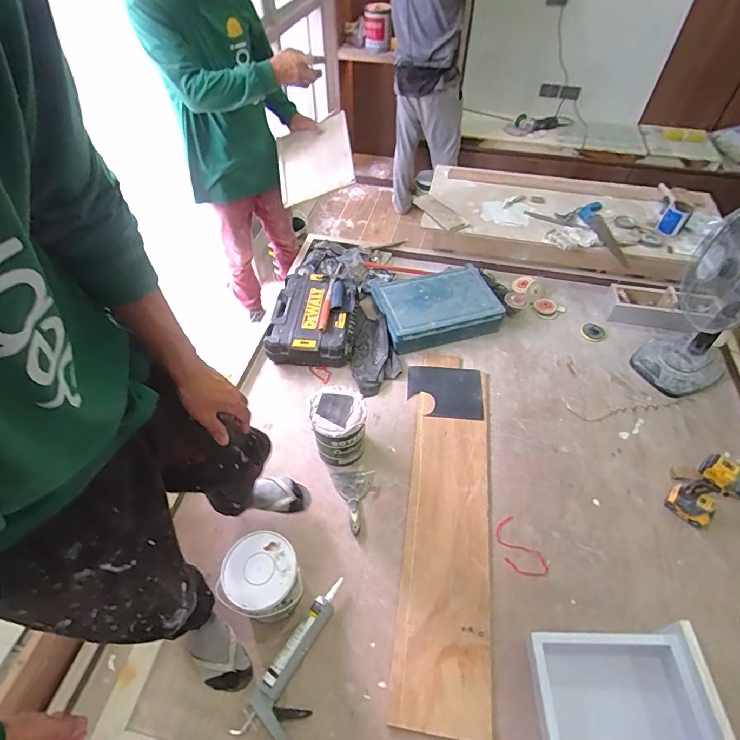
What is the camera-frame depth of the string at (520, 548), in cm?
124.7
